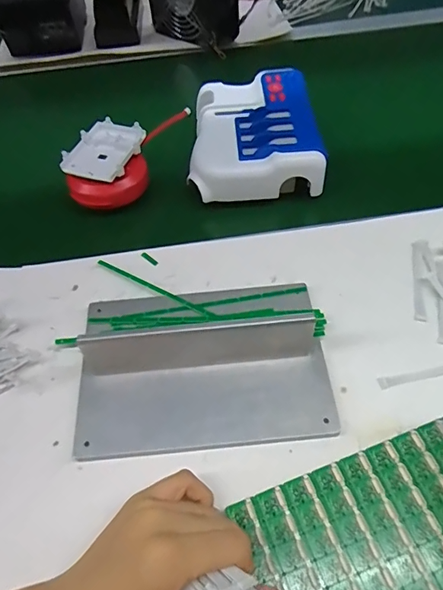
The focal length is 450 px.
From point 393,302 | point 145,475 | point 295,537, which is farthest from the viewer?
point 393,302

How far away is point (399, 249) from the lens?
1.454 feet

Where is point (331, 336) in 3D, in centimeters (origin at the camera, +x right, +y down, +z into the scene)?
(9.6, 3.6, 39.1)

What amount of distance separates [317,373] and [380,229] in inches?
7.19

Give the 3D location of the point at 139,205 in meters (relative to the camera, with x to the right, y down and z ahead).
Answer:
(-0.116, -0.127, 0.636)

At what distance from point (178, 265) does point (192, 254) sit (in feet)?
0.059

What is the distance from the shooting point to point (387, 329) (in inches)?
15.66

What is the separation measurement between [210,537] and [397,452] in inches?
5.92

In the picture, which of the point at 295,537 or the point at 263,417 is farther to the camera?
the point at 263,417

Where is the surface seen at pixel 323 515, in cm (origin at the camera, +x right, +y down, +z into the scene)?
(6.7, 14.5, 29.5)

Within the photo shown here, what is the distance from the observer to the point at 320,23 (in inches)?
29.65

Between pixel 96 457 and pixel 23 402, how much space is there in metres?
0.082

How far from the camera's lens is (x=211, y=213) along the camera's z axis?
505mm

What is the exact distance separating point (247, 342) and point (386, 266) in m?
0.176

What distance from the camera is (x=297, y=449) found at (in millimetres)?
337

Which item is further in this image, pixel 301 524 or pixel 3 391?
pixel 3 391

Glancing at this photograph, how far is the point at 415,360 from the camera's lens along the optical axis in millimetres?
377

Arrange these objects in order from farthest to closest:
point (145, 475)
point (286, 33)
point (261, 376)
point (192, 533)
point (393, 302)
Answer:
point (286, 33)
point (393, 302)
point (261, 376)
point (145, 475)
point (192, 533)

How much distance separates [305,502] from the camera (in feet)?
0.983

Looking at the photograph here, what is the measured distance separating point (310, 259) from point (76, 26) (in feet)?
1.963

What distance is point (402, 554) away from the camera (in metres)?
0.283

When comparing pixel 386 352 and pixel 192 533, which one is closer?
pixel 192 533

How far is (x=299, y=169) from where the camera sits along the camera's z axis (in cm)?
45.8
